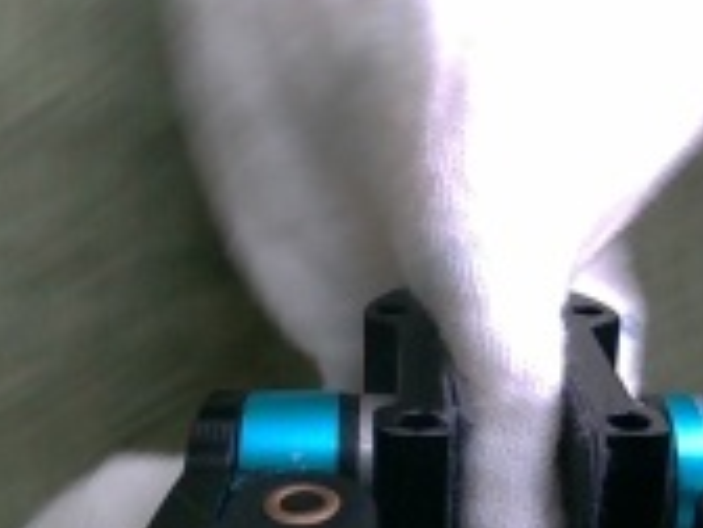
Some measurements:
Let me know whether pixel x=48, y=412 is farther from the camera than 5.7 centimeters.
yes
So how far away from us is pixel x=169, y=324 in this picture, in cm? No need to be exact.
14
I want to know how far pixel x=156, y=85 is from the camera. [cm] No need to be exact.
15
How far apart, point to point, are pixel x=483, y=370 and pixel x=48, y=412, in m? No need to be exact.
0.07
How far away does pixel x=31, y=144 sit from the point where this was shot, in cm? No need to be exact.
14
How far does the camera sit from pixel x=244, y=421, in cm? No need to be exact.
8
